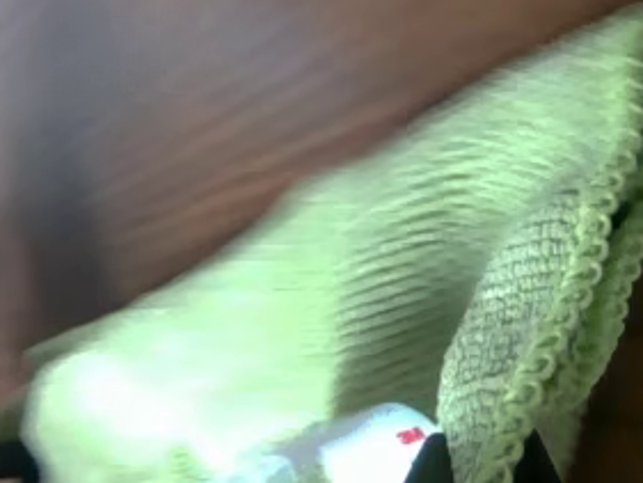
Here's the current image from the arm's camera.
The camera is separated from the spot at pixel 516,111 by 12.4 centimeters.
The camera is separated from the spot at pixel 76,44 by 28.8 centimeters.
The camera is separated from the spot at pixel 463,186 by 13.3 centimeters.
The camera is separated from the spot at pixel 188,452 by 20.0 centimeters.
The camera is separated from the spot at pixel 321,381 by 16.4 centimeters.
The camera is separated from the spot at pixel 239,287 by 18.6 centimeters.
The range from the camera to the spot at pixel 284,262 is 17.4 centimeters.
